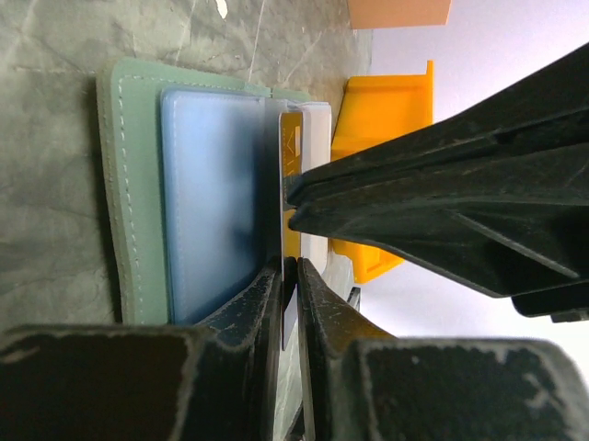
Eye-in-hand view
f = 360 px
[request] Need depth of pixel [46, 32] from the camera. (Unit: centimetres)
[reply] That's 6.0 cm.
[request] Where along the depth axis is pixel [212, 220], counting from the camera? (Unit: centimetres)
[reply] 9.8 cm or so.
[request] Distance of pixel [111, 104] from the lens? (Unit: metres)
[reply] Roughly 0.065 m from the viewpoint.
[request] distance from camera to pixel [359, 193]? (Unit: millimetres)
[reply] 81 mm.
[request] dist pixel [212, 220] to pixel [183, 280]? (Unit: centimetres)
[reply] Estimated: 1.8 cm.
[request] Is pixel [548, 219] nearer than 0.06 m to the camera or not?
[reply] no
